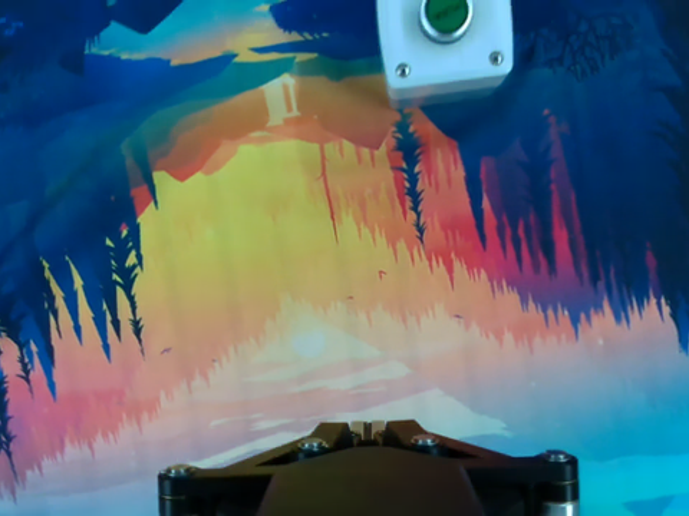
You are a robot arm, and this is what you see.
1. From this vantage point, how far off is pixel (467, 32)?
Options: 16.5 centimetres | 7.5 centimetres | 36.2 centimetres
36.2 centimetres
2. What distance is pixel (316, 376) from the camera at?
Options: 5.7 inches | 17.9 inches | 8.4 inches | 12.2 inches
17.9 inches
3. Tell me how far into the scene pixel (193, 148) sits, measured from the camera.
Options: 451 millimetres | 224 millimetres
451 millimetres
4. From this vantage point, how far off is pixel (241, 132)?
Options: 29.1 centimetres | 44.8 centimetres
44.8 centimetres
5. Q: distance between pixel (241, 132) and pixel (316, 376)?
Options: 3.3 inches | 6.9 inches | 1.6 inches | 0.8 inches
6.9 inches
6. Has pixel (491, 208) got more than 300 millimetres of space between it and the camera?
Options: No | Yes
Yes
